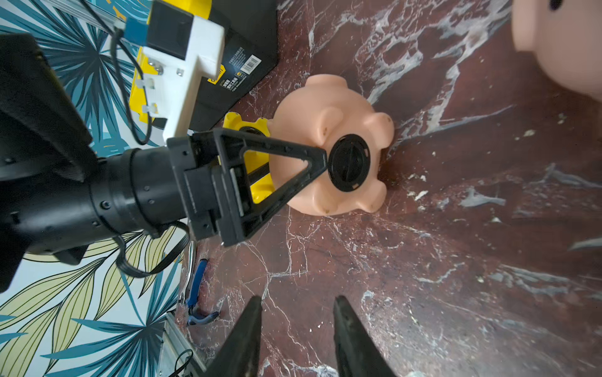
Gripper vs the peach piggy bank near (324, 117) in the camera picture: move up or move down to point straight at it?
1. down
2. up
2
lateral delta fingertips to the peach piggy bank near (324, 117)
right: 1.9 cm
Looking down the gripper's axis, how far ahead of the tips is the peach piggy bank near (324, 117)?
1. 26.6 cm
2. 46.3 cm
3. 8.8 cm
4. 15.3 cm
3
